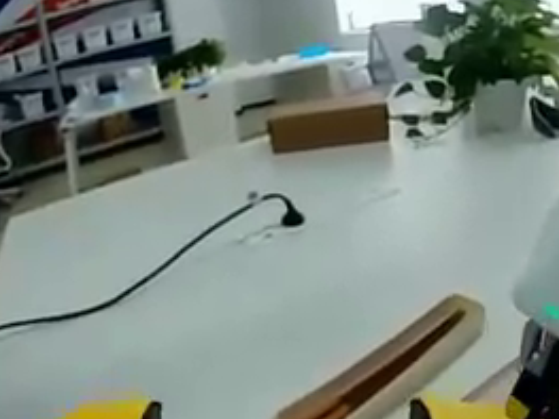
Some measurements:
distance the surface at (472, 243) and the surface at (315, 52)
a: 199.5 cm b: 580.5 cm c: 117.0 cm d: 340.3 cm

d

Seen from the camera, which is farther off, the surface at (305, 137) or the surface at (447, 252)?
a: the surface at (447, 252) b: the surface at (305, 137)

b

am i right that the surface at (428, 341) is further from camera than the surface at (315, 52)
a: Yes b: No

b

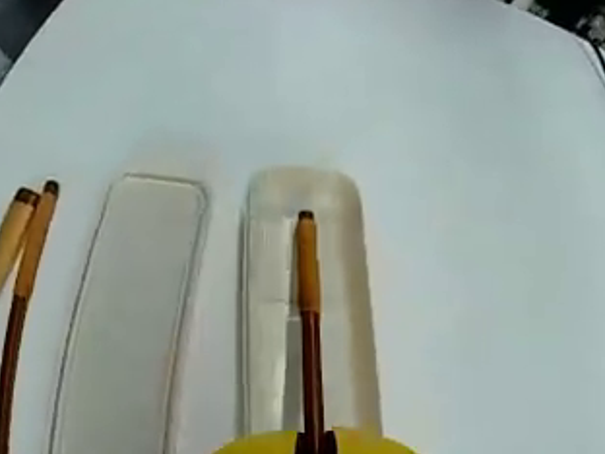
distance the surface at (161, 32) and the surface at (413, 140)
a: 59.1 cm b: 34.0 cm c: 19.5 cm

c

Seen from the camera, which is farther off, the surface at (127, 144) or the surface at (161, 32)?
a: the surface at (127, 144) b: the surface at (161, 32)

b

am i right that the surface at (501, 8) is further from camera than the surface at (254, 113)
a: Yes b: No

a

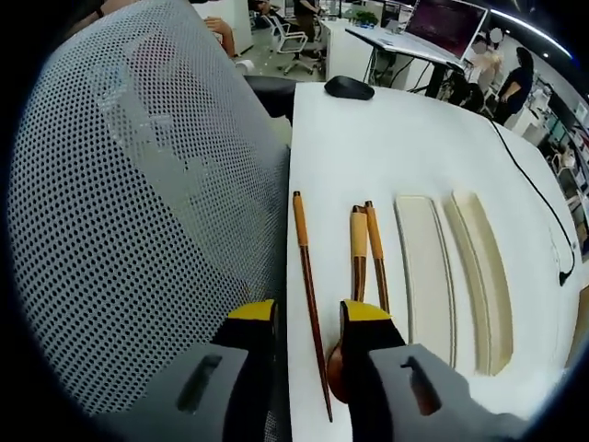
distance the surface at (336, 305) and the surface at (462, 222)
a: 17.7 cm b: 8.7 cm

a

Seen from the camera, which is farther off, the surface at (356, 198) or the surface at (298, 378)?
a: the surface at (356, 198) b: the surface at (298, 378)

a

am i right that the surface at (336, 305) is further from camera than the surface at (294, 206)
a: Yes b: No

b

